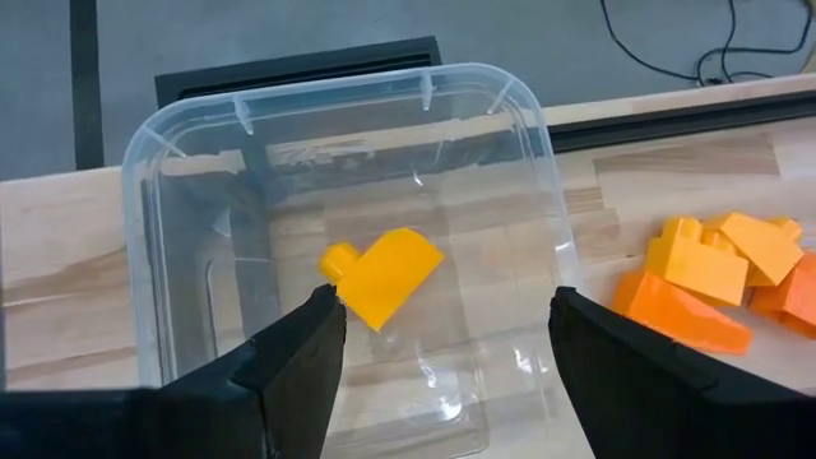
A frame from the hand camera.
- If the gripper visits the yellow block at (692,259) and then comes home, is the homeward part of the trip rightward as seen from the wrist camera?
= no
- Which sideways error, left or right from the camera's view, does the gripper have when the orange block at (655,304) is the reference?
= left
